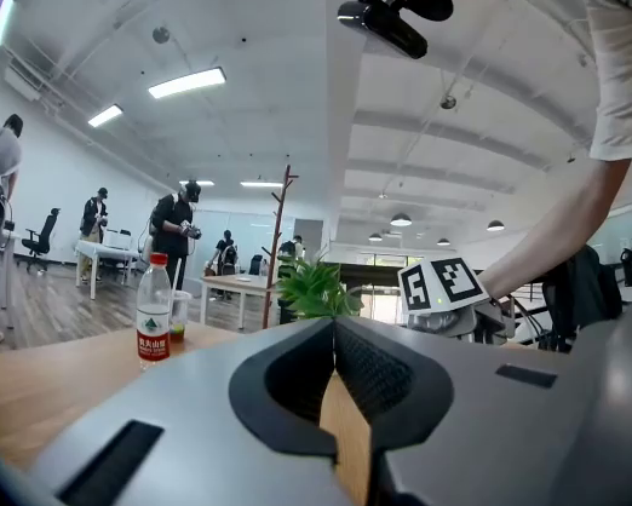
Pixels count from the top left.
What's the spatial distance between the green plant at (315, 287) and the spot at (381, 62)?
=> Best guess: 3.24 m.
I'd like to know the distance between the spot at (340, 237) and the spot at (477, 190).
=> 5.15 m or so.
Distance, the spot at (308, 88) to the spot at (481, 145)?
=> Around 3.86 m.
